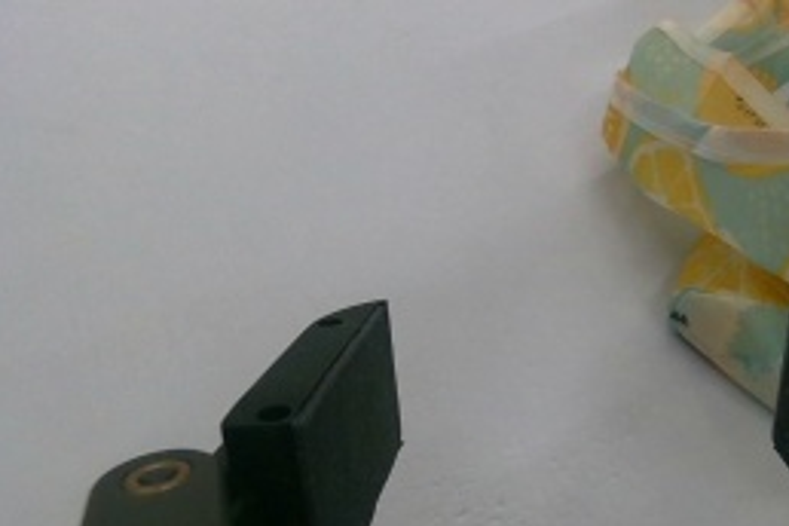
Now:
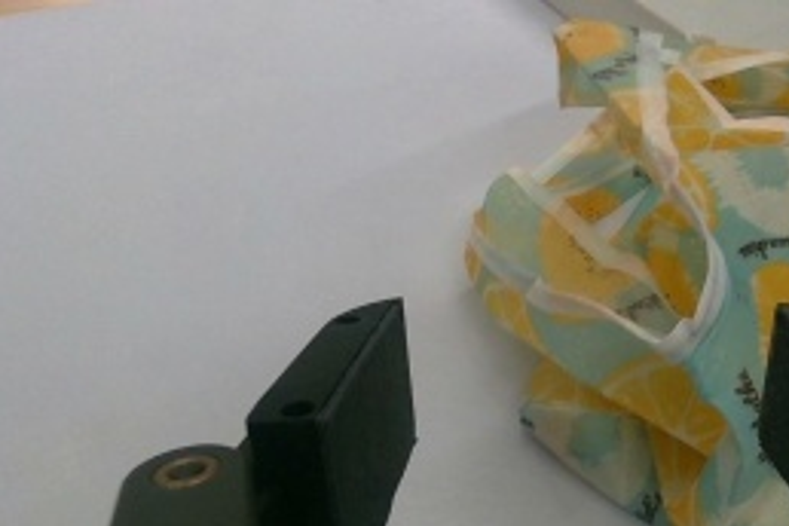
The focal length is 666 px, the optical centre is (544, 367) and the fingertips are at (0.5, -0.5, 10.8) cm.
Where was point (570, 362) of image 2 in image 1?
[745, 235]
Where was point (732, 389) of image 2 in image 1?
out of view
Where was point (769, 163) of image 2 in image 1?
out of view
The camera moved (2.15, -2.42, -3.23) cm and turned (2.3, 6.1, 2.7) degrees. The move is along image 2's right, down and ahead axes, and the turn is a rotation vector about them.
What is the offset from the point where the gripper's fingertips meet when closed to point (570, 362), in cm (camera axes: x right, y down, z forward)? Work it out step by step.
In image 1: (745, 235)
Lens distortion: small
Without the rotation = (745, 235) rotated by (-2.3, -6.1, -2.7) degrees = (663, 258)
Disparity in y = 258 − 362 = -104 px
Pixels from centre = 258 − 367 = -109 px
Depth = (focal length × move down − pixels from centre × move ahead) ÷ disparity = (666 × (-2.42) − (-109) × (-3.23)) ÷ (-104) = (-1611.72 − 352.07) ÷ (-104) = -1963.79 ÷ (-104) = 18.9 cm
Right of the camera = (x − centre x) × depth ÷ focal length = (570 − 544) × 18.9 ÷ 666 = 0.7 cm
Down from the camera = (y − centre y) × depth ÷ focal length = (362 − 367) × 18.9 ÷ 666 = -0.1 cm
Offset = (right, down, depth) − fingertips = (0.7, -0.1, 18.9) − (0.5, -0.5, 10.8) = (0.2, 0.4, 8.1) cm
Between the fingers? no
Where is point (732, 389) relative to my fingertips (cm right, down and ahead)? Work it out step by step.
In image 1: out of view, so can't triangulate
Depth ≈ 14.1 cm
Right of the camera = (x − centre x) × depth ÷ focal length = (732 − 544) × 14.1 ÷ 666 = 4.0 cm
Down from the camera = (y − centre y) × depth ÷ focal length = (389 − 367) × 14.1 ÷ 666 = 0.5 cm
Offset = (right, down, depth) − fingertips = (4.0, 0.5, 14.1) − (0.5, -0.5, 10.8) = (3.5, 1.0, 3.3) cm
Between the fingers? no
